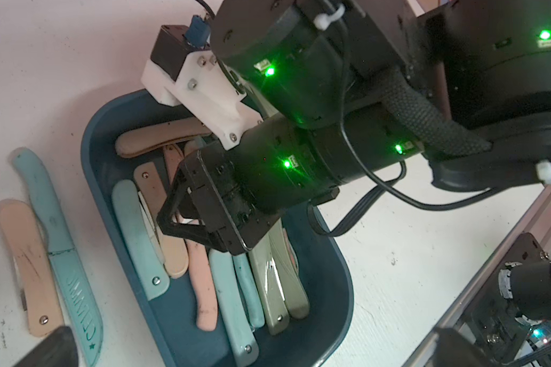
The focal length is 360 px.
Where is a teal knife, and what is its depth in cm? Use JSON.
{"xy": [69, 273], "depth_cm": 26.9}
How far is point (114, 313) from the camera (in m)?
0.280
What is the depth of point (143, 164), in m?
0.327
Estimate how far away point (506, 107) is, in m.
0.139
